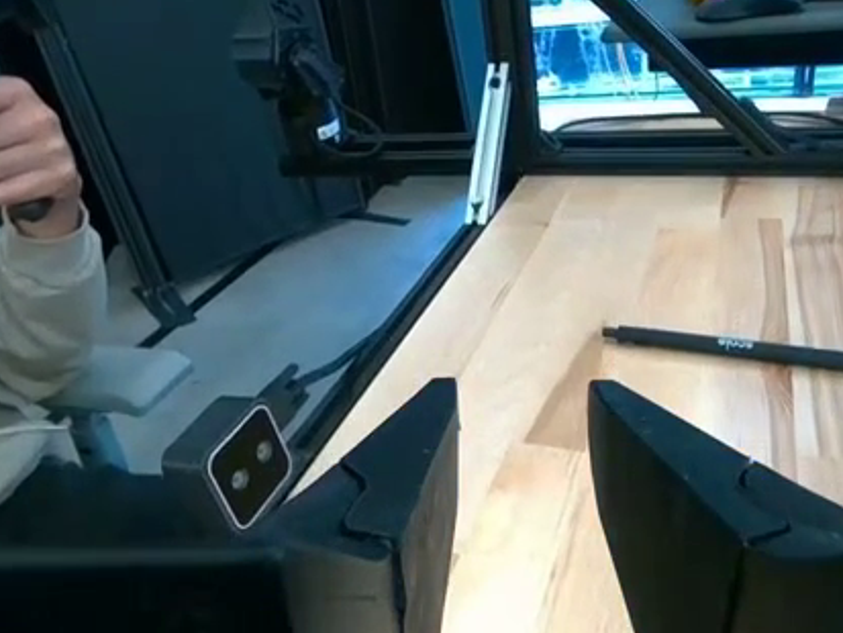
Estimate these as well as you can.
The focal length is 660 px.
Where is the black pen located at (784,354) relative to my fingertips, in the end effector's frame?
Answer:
0.161 m to the right, 0.100 m down, 0.226 m forward
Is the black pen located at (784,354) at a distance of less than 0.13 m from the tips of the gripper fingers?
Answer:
nope
